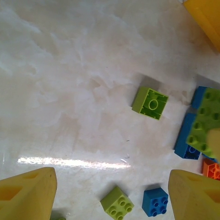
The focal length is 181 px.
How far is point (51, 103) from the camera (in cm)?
19.3
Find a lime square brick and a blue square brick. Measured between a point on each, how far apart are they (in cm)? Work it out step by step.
Lime square brick: pixel (117, 203), depth ≈ 23.4 cm
Blue square brick: pixel (155, 201), depth ≈ 25.7 cm
Gap across the image ≈ 5.6 cm
Depth gap = 25.7 - 23.4 = 2.3 cm
Distance = √(gap across the image² + depth gap²) = √(5.6² + 2.3²) = 6.1 cm
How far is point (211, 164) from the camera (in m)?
0.291
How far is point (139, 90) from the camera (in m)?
0.222
